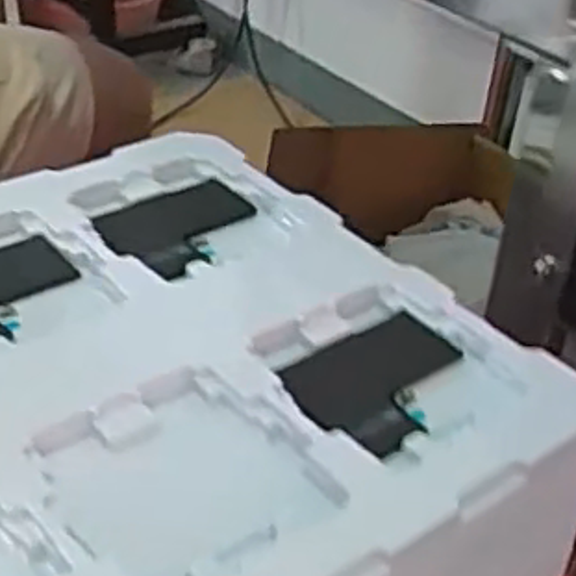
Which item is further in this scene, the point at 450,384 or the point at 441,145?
the point at 441,145

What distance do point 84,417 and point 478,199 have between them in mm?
757

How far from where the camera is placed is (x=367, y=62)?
6.247 ft

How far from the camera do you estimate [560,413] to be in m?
0.392

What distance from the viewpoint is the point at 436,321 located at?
1.461 feet

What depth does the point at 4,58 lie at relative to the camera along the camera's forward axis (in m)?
0.794

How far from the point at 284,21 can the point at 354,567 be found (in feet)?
5.602

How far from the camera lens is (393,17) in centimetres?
181.7

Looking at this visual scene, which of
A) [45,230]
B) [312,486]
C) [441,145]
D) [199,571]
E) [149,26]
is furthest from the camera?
[149,26]

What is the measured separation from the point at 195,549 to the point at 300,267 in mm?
163

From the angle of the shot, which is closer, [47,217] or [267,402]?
[267,402]

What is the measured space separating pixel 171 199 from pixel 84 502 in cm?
20.7

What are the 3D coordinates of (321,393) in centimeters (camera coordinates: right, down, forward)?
(1.3, 4.2, 40.8)

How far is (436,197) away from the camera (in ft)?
3.538

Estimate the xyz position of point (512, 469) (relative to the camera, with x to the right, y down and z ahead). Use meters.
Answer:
(0.080, 0.065, 0.369)

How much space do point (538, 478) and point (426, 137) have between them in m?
0.714

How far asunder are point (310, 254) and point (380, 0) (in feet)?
4.657

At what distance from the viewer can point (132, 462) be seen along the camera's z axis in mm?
374

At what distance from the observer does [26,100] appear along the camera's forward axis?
2.620 feet

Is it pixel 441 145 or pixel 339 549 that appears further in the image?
pixel 441 145

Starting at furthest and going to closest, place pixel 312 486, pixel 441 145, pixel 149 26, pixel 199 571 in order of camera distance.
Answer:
pixel 149 26 > pixel 441 145 > pixel 312 486 > pixel 199 571

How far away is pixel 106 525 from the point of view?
34.3 cm

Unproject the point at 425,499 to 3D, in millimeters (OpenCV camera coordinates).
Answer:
(47, 72, 354)
